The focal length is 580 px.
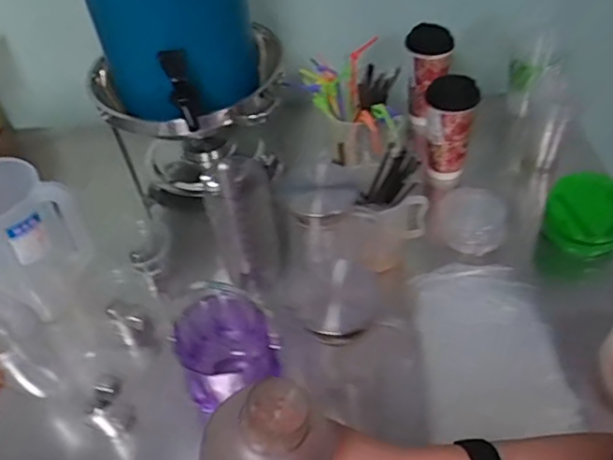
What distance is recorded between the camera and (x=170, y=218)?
1.119 m

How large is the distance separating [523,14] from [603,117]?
25.6cm

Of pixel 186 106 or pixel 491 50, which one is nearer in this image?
pixel 186 106

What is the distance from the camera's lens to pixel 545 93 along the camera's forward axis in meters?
1.080

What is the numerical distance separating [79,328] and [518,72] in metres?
0.953

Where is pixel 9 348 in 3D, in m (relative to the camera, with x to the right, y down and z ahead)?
(-0.376, 0.150, 0.736)

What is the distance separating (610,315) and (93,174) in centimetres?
92.2

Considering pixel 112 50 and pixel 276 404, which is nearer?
pixel 276 404

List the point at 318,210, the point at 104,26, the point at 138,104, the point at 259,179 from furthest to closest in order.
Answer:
the point at 138,104 > the point at 104,26 > the point at 259,179 > the point at 318,210

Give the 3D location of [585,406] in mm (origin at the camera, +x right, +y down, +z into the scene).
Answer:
(327, 207, 681)

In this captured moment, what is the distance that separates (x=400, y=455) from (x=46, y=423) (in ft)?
1.914

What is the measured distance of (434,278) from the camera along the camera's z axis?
88.4 centimetres

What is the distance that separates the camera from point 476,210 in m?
0.936

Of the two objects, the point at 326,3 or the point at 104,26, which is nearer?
the point at 104,26

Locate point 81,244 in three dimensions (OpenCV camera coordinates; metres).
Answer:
(-0.337, 0.022, 0.872)

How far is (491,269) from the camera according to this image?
2.895ft

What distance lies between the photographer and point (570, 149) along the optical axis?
1.199 metres

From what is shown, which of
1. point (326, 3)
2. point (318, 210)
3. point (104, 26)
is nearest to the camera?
point (318, 210)

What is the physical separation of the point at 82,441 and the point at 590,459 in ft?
2.206

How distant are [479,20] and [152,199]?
0.701 m

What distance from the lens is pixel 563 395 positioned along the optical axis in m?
0.703

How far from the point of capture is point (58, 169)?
1.399m

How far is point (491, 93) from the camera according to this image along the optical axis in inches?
52.71
